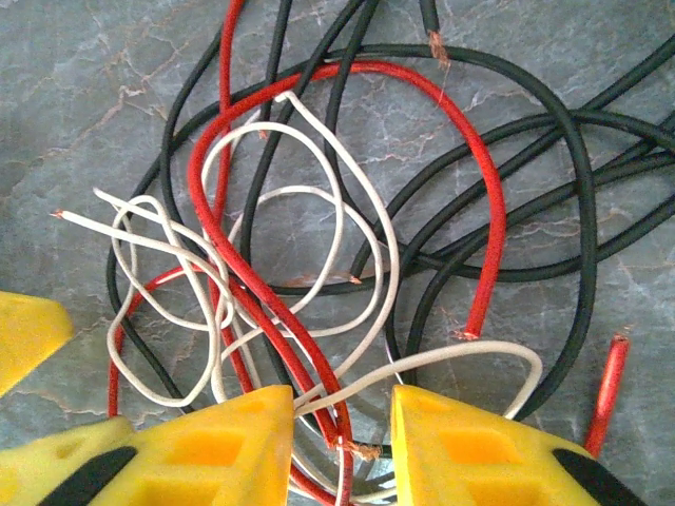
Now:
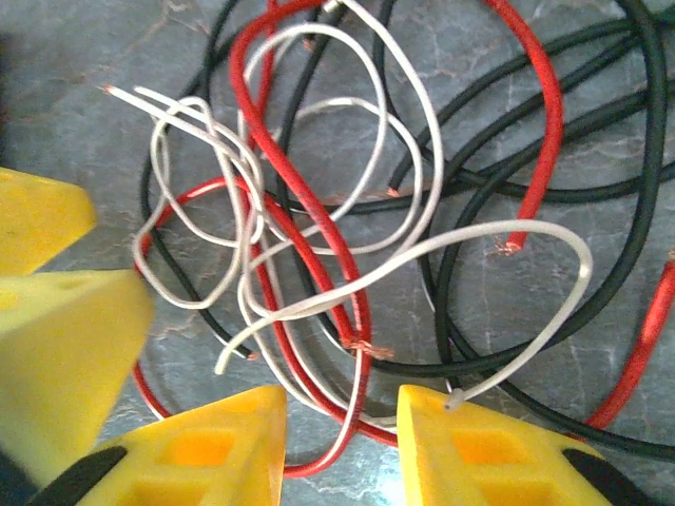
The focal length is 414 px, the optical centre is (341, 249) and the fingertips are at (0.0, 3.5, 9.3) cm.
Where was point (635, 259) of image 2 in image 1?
[585, 333]
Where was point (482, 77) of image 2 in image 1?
[430, 163]
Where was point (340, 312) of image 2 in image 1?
[321, 414]
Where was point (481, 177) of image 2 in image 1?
[438, 260]
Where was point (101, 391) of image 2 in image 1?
out of view
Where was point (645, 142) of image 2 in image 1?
[581, 228]
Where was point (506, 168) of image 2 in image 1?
[460, 252]
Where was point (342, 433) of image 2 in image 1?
out of view
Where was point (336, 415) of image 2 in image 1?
[324, 500]
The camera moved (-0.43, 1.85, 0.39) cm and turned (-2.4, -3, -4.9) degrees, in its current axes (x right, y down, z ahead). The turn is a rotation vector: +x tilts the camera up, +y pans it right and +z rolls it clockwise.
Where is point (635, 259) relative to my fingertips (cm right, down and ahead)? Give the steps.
In image 1: (585, 333)
Lens distortion: small
Without the rotation = (585, 333) rotated by (2.4, 3, 4.9) degrees = (605, 339)
Shift in y = 339 - 259 = 80 px
Pixels from centre = 339 - 249 = 90 px
Depth = (focal length · move down - pixels from centre · move ahead) / shift = (414 · 1.85 - 90 · 0.39) / 80 = (765.9 - 35.1) / 80 = 730.8 / 80 = 9.1 cm
Right of the camera = (x - centre x) · depth / focal length = (635 - 341) · 9.1 / 414 = 6.5 cm
Down from the camera = (y - centre y) · depth / focal length = (259 - 249) · 9.1 / 414 = 0.2 cm
Offset = (right, down, depth) - fingertips = (6.5, 0.2, 9.1) - (0.0, 3.5, 9.3) = (6.5, -3.3, -0.2) cm
Between the fingers? no
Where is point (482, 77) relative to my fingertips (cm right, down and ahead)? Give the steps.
In image 1: (430, 163)
Lens distortion: small
Without the rotation = (430, 163) rotated by (2.4, 3, 4.9) degrees = (462, 153)
Shift in y = 153 - 77 = 76 px
Pixels from centre = 153 - 249 = -96 px
Depth = (focal length · move down - pixels from centre · move ahead) / shift = (414 · 1.85 - (-96) · 0.39) / 76 = (765.9 - (-37.44)) / 76 = 803.34 / 76 = 10.6 cm
Right of the camera = (x - centre x) · depth / focal length = (482 - 341) · 10.6 / 414 = 3.6 cm
Down from the camera = (y - centre y) · depth / focal length = (77 - 249) · 10.6 / 414 = -4.4 cm
Offset = (right, down, depth) - fingertips = (3.6, -4.4, 10.6) - (0.0, 3.5, 9.3) = (3.6, -7.9, 1.3) cm
Between the fingers? no
